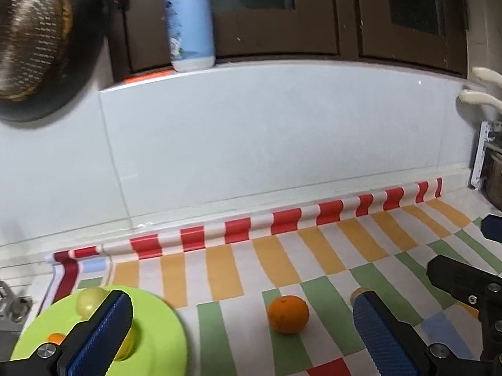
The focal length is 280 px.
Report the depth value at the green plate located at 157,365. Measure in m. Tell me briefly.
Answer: The green plate located at 157,365 sits 0.227m from the camera.
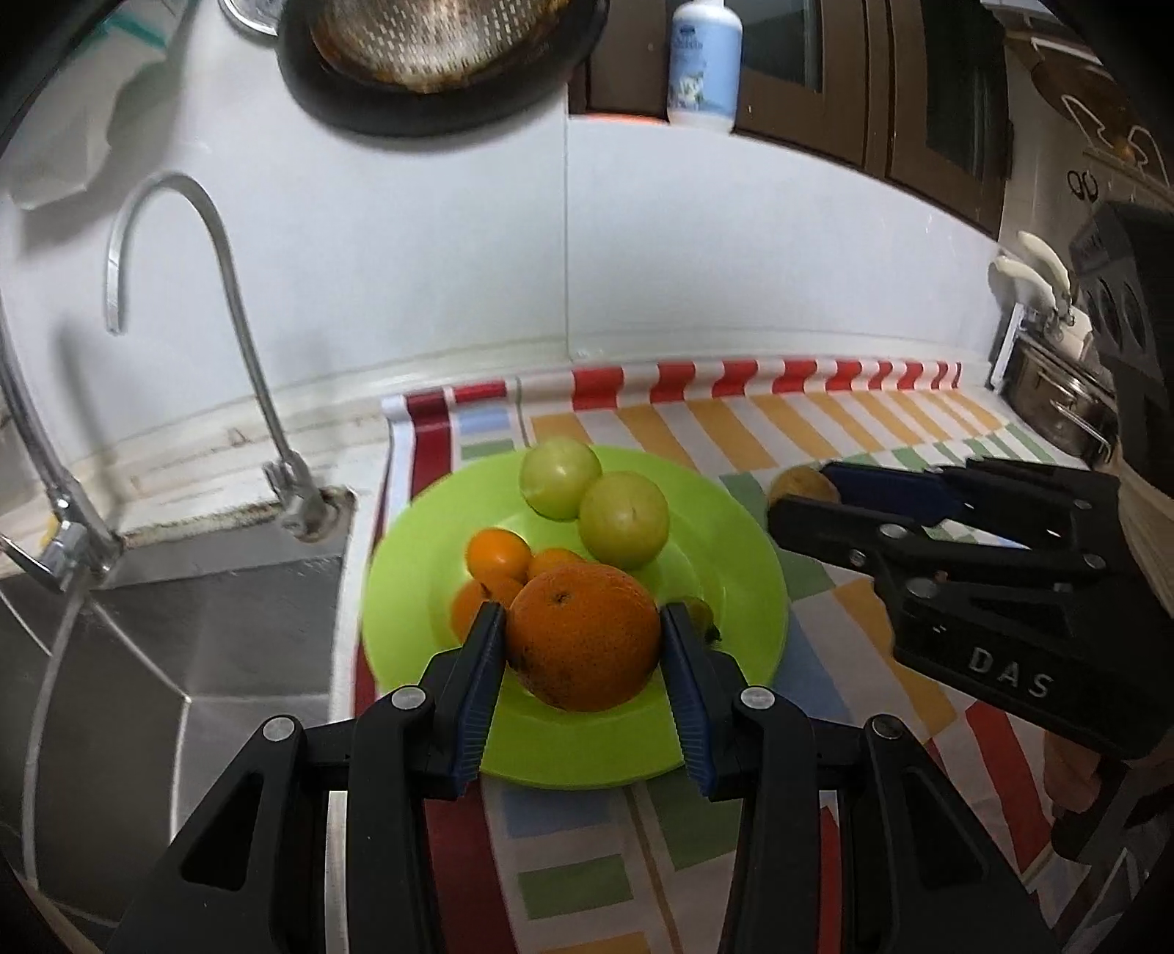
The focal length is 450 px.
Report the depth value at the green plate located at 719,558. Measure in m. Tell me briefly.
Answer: The green plate located at 719,558 sits 0.242m from the camera.
